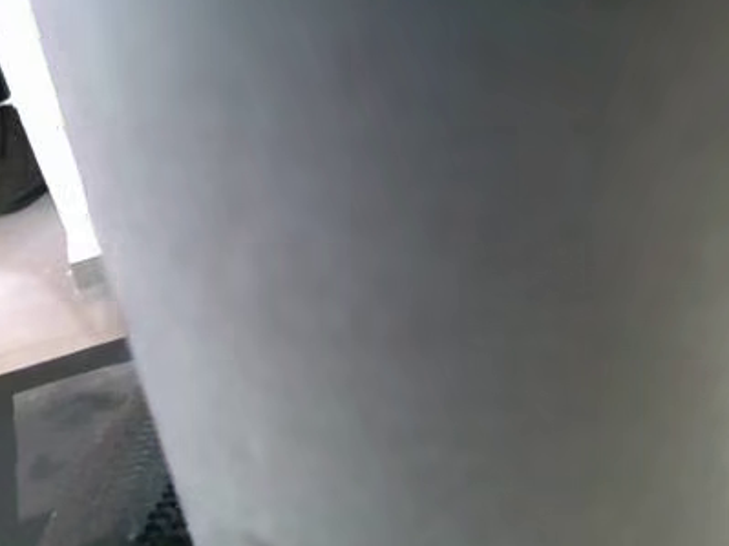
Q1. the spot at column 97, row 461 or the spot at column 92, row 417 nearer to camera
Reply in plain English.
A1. In the depth comparison of the spot at column 97, row 461 and the spot at column 92, row 417, the closer one is the spot at column 97, row 461.

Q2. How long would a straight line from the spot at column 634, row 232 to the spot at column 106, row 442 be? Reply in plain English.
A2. From the spot at column 634, row 232 to the spot at column 106, row 442 it is 54 millimetres.

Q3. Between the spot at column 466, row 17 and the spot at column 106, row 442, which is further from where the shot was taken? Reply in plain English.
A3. Checking the spot at column 106, row 442 against the spot at column 466, row 17, the farther from the camera turns out to be the spot at column 106, row 442.

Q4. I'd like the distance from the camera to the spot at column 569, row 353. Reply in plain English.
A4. The spot at column 569, row 353 lies at roughly 49 millimetres from the camera.

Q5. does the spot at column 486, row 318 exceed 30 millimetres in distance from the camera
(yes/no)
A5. Yes

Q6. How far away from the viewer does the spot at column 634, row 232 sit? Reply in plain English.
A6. The z-distance from the camera to the spot at column 634, row 232 is 44 millimetres.

